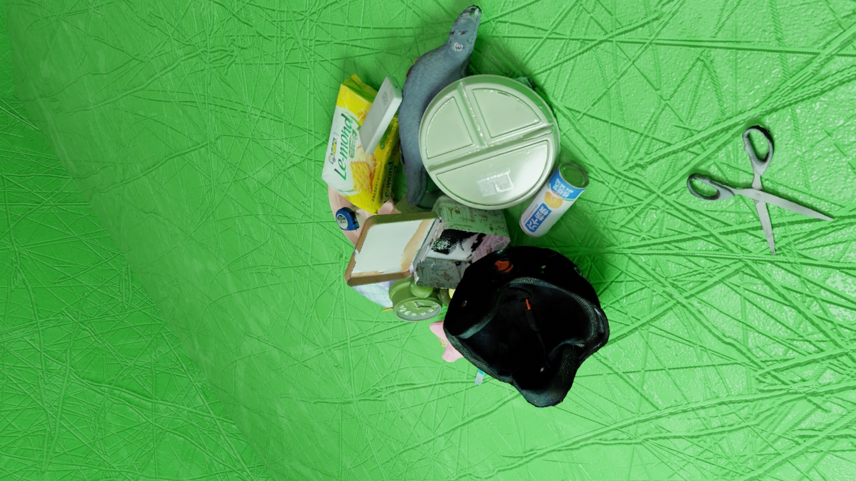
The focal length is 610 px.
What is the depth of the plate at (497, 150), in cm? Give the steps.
Edges: (418, 141), (560, 141)
Actual span ≈ 22.6 cm
Apparent span = 560 - 418 = 142 px
Distance from the camera = focal length * actual span / apparent span = 610 * 22.6 / 142 = 97.1 cm
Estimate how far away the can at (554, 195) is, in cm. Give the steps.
Edges: (580, 166), (527, 234)
Actual span ≈ 13.8 cm
Apparent span = sqrt((580 - 527)^2 + (234 - 166)^2) = 86 px
Distance from the camera = focal length * actual span / apparent span = 610 * 13.8 / 86 = 97.9 cm
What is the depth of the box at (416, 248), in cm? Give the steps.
Edges: (358, 240), (507, 244)
Actual span ≈ 26.4 cm
Apparent span = sqrt((507 - 358)^2 + (244 - 240)^2) = 149 px
Distance from the camera = focal length * actual span / apparent span = 610 * 26.4 / 149 = 108.1 cm
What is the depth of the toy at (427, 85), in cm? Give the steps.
Edges: (475, 5), (407, 202)
Actual span ≈ 35.1 cm
Apparent span = sqrt((475 - 407)^2 + (202 - 5)^2) = 208 px
Distance from the camera = focal length * actual span / apparent span = 610 * 35.1 / 208 = 102.9 cm
